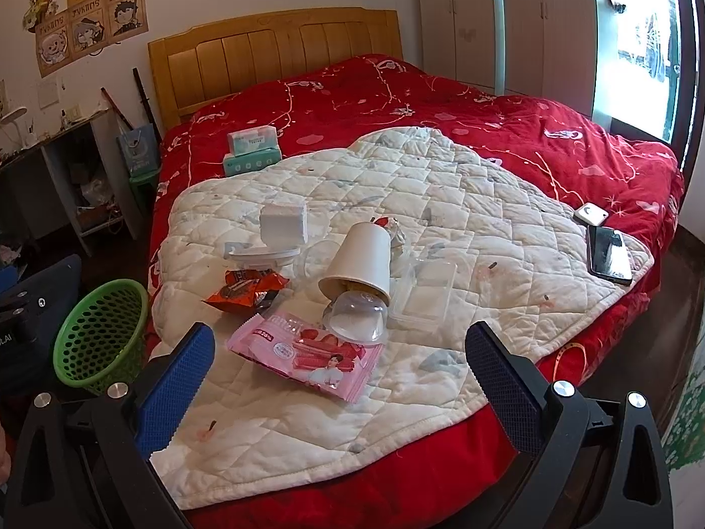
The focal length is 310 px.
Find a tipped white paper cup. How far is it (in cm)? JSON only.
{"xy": [361, 261], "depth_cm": 31.9}
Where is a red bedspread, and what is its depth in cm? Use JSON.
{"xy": [514, 117], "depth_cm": 104.1}
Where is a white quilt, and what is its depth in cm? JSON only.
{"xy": [464, 218], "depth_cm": 48.5}
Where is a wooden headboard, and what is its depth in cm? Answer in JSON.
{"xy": [278, 47], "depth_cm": 168.2}
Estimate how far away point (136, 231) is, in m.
1.535
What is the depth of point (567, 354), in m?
0.236
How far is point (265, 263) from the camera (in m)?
0.362
